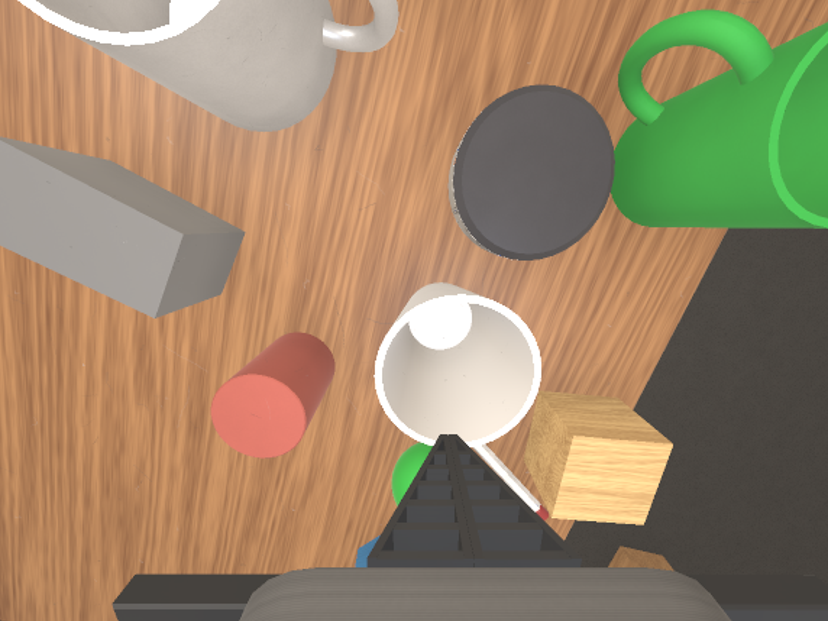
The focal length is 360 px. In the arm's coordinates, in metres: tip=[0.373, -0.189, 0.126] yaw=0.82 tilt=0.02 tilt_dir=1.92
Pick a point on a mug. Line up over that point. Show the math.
Mug: pixel (737, 128)
Going straight down, the gripper lands at: (428, 328)
Error right in the picture ≈ 0.108 m
Error up in the picture ≈ 0.100 m
Picture right, in the arm's axes = (cos(yaw), sin(yaw)) = (cos(0.82), sin(0.82)) = (0.682, 0.731)
Picture up, in the arm's axes = (-sin(yaw), cos(yaw)) = (-0.731, 0.682)
Move = error right × picture right + error up × picture up = 0.108 × (0.682, 0.731) + 0.100 × (-0.731, 0.682) = (0.001, 0.147) m
Goal = tip + move = (0.373, -0.189) + (0.001, 0.147) = (0.374, -0.042) m
Distance to move = √(0.001² + 0.147²) = 0.147 m
Lined up already (within 0.02 m)? 0.147 ≥ 0.02, so no
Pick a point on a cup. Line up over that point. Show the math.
Cup: pixel (456, 366)
Going straight down, the gripper lands at: (428, 328)
Error right in the picture ≈ 0.016 m
Error up in the picture ≈ -0.017 m
Picture right, in the arm's axes = (cos(yaw), sin(yaw)) = (cos(0.82), sin(0.82)) = (0.682, 0.731)
Picture up, in the arm's axes = (-sin(yaw), cos(yaw)) = (-0.731, 0.682)
Move = error right × picture right + error up × picture up = 0.016 × (0.682, 0.731) + (-0.017) × (-0.731, 0.682) = (0.023, 0.000) m
Goal = tip + move = (0.373, -0.189) + (0.023, 0.000) = (0.396, -0.189) m
Distance to move = √(0.023² + 0.000²) = 0.023 m
Lined up already (within 0.02 m)? 0.023 ≥ 0.02, so no
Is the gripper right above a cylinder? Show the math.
Cylinder: pixel (274, 397)
Going straight down, the gripper lands at: (428, 328)
Error right in the picture ≈ -0.080 m
Error up in the picture ≈ -0.016 m
Picture right, in the arm's axes = (cos(yaw), sin(yaw)) = (cos(0.82), sin(0.82)) = (0.682, 0.731)
Picture up, in the arm's axes = (-sin(yaw), cos(yaw)) = (-0.731, 0.682)
Move = error right × picture right + error up × picture up = -0.080 × (0.682, 0.731) + (-0.016) × (-0.731, 0.682) = (-0.043, -0.069) m
Goal = tip + move = (0.373, -0.189) + (-0.043, -0.069) = (0.330, -0.258) m
Distance to move = √((-0.043)² + (-0.069)²) = 0.081 m
Lined up (within 0.02 m)? 0.081 ≥ 0.02, so no
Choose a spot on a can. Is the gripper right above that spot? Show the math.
Can: pixel (531, 172)
Going straight down, the gripper lands at: (428, 328)
Error right in the picture ≈ 0.051 m
Error up in the picture ≈ 0.092 m
Picture right, in the arm's axes = (cos(yaw), sin(yaw)) = (cos(0.82), sin(0.82)) = (0.682, 0.731)
Picture up, in the arm's axes = (-sin(yaw), cos(yaw)) = (-0.731, 0.682)
Move = error right × picture right + error up × picture up = 0.051 × (0.682, 0.731) + 0.092 × (-0.731, 0.682) = (-0.032, 0.100) m
Goal = tip + move = (0.373, -0.189) + (-0.032, 0.100) = (0.341, -0.089) m
Distance to move = √((-0.032)² + 0.100²) = 0.105 m
Lined up (within 0.02 m)? 0.105 ≥ 0.02, so no
